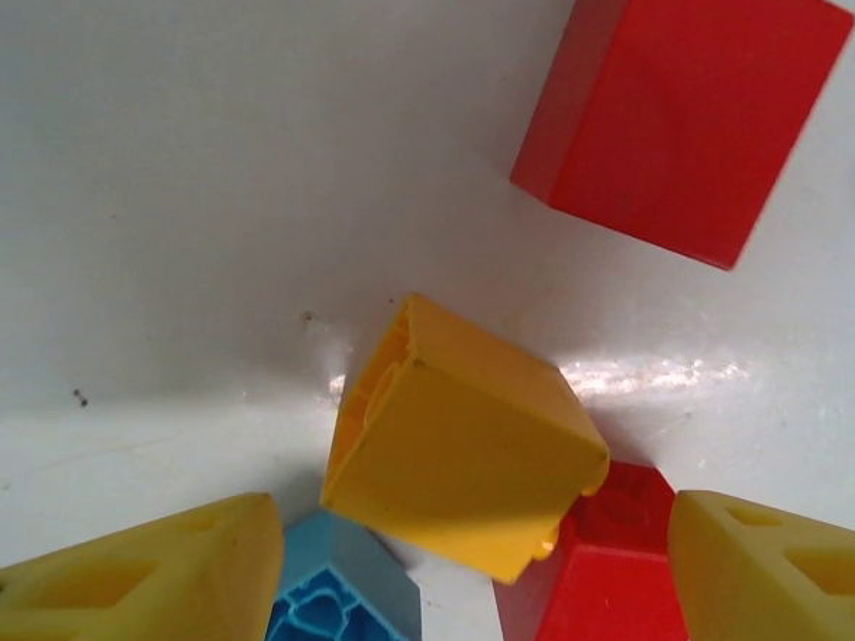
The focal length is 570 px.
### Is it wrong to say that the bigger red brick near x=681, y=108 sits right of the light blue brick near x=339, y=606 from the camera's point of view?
no

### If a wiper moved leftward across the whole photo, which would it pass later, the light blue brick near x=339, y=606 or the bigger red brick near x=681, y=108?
the light blue brick

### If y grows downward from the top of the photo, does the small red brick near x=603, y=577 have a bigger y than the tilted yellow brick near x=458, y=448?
yes

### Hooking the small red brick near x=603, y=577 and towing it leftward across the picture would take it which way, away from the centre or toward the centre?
toward the centre

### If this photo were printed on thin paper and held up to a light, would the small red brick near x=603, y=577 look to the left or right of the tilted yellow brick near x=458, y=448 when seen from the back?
left

